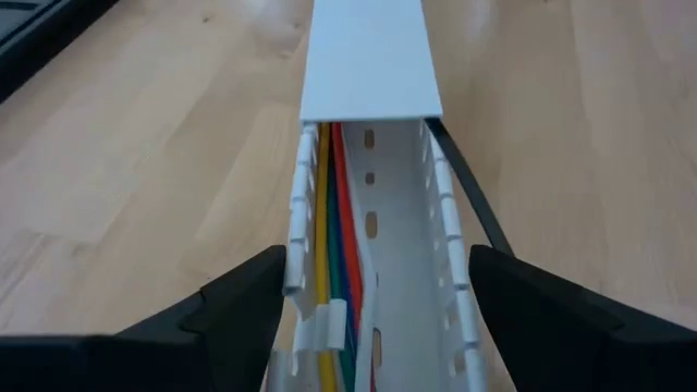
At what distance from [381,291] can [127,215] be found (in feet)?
0.399

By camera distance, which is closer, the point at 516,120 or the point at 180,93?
the point at 516,120

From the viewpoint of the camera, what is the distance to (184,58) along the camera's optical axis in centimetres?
23.0

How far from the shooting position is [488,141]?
0.175 meters

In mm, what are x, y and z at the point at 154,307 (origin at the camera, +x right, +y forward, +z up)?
(-77, 137, -42)

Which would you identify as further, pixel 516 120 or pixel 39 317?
pixel 516 120

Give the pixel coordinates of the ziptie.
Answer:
(476, 194)

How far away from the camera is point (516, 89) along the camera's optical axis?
0.194 metres

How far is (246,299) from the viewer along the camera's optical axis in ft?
0.246

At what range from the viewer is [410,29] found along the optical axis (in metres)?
0.144

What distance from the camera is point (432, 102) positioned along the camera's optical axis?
12.3 cm

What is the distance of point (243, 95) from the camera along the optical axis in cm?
20.5

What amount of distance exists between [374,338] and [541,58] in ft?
0.621

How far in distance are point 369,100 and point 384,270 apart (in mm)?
64

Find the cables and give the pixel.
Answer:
(332, 250)

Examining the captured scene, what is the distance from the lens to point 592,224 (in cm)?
14.6

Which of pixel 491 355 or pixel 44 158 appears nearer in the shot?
pixel 491 355

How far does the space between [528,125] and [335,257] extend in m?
0.123

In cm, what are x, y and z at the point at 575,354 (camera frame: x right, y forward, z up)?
(4.2, 6.5, -2.9)
